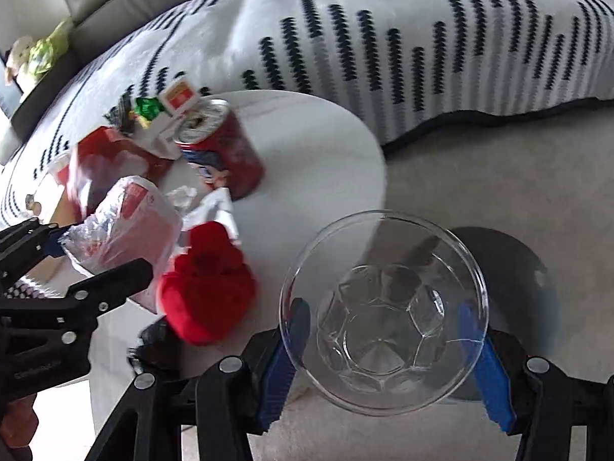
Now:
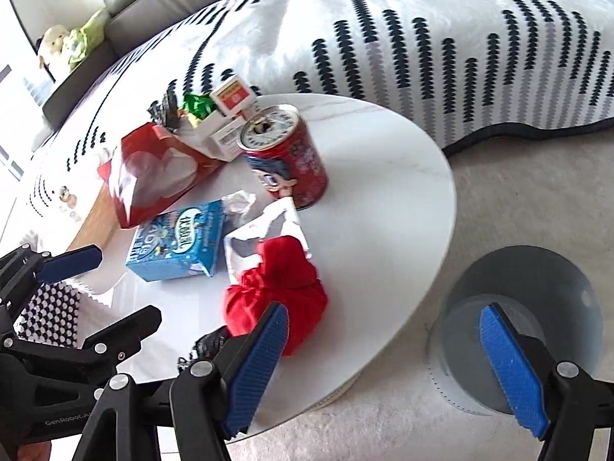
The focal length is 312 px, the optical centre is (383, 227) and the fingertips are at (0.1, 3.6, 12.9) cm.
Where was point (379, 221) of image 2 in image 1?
[310, 207]
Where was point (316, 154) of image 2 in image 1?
[249, 145]
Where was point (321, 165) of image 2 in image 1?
[254, 156]
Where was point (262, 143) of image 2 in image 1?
[195, 136]
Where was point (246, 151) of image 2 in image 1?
[181, 145]
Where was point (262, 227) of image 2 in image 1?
[199, 217]
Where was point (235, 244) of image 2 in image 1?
[177, 236]
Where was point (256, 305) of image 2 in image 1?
[186, 290]
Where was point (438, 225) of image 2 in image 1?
[367, 208]
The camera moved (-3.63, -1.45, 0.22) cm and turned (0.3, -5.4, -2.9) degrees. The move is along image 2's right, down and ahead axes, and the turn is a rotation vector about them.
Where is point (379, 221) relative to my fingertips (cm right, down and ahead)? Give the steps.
In image 1: (310, 207)
Lens distortion: small
Corrected for the turn = (310, 207) rotated by (-0.3, 5.4, 2.9) degrees = (341, 206)
Parallax in x = 341 − 379 = -38 px
Pixels from centre = 341 − 383 = -42 px
Depth = (focal length × move right − pixels from centre × move ahead) / parallax = (312 × (-3.63) − (-42) × 0.22) / (-38) = (-1132.56 − (-9.24)) / (-38) = -1123.32 / (-38) = 29.6 cm
Right of the camera = (x − centre x) × depth / focal length = (379 − 383) × 29.6 / 312 = -0.4 cm
Down from the camera = (y − centre y) × depth / focal length = (221 − 227) × 29.6 / 312 = -0.6 cm
Offset = (right, down, depth) − fingertips = (-0.4, -0.6, 29.6) − (0.1, 3.6, 12.9) = (-0.5, -4.2, 16.7) cm
Is that point where the fingertips would close? no
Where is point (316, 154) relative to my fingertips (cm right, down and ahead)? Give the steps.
In image 1: (249, 145)
Lens distortion: too large to triangulate
Depth ≈ 28.5 cm
Right of the camera ≈ -6.4 cm
Down from the camera ≈ -6.9 cm
Offset = (right, down, depth) − fingertips = (-6.4, -6.9, 28.5) − (0.1, 3.6, 12.9) = (-6.5, -10.5, 15.6) cm
Is that point where the fingertips would close? no
